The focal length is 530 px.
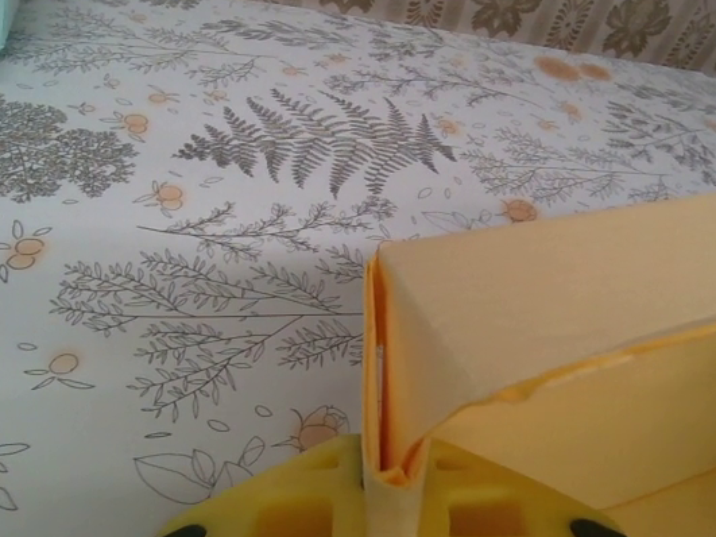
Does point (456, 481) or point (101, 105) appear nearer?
point (456, 481)

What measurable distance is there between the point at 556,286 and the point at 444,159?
25.1 cm

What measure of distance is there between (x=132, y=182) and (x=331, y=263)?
10.0 cm

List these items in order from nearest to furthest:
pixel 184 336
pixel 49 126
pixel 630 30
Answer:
1. pixel 184 336
2. pixel 49 126
3. pixel 630 30

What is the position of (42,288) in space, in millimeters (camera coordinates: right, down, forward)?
(-118, 7, 200)

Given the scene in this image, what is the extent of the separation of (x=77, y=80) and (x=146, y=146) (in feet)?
0.223

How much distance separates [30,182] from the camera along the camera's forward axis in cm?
23.5

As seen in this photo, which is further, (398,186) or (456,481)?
(398,186)

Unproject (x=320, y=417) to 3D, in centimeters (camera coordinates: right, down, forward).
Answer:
(-1.3, 5.3, 18.7)

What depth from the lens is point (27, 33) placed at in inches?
12.31

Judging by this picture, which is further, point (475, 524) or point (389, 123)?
point (389, 123)

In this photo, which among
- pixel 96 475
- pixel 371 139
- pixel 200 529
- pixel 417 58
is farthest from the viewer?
pixel 417 58

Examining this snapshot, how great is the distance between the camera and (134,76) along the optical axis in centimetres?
30.5

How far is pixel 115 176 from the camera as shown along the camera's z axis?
0.248 metres

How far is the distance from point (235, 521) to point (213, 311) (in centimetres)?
15.0

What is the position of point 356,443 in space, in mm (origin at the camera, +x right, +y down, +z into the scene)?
(0, 29, 86)

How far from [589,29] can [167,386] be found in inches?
19.82

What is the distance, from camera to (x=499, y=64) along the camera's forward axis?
1.369 feet

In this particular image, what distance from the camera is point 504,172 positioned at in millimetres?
314

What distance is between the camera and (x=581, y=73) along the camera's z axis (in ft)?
1.439

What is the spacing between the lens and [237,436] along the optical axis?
176 mm

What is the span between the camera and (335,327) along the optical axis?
214 mm

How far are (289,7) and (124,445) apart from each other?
0.355m
